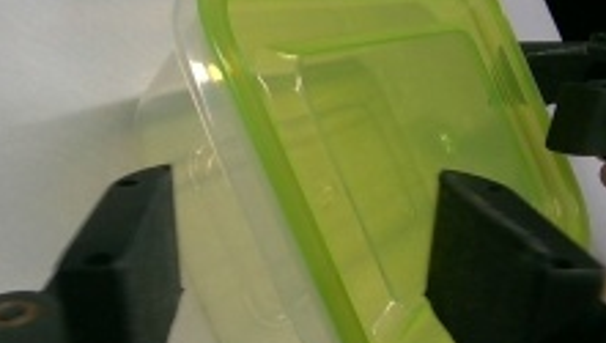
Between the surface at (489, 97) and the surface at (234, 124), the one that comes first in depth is the surface at (234, 124).
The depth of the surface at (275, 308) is 16.0 cm.
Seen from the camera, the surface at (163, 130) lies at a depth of 15.1 cm.
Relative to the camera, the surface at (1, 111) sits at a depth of 12.6 cm.
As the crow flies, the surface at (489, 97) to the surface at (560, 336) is 13.3 cm.
